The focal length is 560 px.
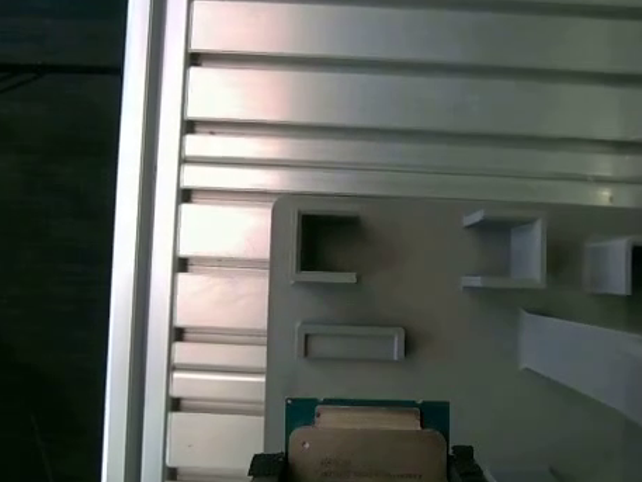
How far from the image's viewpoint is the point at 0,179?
1.204m

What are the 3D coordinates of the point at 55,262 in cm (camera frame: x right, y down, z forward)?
(-56.1, 4.5, 118.5)

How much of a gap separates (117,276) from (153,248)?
0.026 metres

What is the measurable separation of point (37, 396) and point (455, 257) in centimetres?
112.9

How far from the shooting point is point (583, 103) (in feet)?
1.056

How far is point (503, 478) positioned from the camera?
294 millimetres

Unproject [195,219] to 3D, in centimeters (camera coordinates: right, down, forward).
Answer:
(-7.2, -1.2, 32.4)

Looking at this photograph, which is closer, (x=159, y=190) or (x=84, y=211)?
(x=159, y=190)

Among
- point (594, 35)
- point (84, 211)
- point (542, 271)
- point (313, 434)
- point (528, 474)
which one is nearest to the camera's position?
point (313, 434)

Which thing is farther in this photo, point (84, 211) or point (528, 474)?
point (84, 211)

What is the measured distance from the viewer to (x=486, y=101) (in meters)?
0.323

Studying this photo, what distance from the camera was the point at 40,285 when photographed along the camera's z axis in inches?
46.52

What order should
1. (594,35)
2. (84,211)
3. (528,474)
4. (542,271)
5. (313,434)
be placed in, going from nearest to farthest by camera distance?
1. (313,434)
2. (542,271)
3. (528,474)
4. (594,35)
5. (84,211)

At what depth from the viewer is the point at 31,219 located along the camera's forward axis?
119.5 cm

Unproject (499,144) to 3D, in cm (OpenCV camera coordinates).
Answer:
(10.4, -5.6, 32.3)

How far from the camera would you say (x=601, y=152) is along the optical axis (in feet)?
1.054

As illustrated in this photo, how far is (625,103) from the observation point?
1.053 ft

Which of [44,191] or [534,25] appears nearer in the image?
[534,25]

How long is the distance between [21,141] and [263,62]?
1.075 m

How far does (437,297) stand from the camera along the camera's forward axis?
1.021 ft

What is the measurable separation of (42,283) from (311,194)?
1.043 meters

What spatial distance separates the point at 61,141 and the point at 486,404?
1.148 meters

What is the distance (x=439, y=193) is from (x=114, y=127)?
3.398 feet
